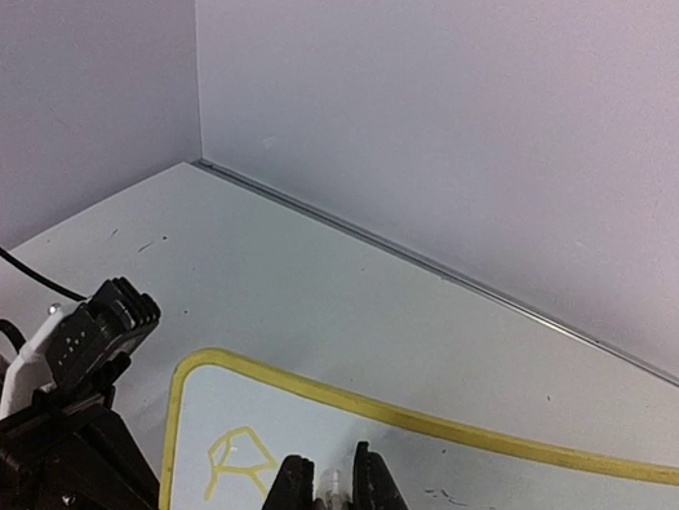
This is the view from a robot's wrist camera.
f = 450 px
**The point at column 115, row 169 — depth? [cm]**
62.4 cm

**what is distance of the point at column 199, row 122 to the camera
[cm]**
72.6 cm

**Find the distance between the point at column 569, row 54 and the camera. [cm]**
35.9 cm

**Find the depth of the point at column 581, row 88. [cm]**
36.9 cm

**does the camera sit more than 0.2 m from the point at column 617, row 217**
yes

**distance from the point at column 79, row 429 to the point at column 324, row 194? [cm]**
50.1 cm

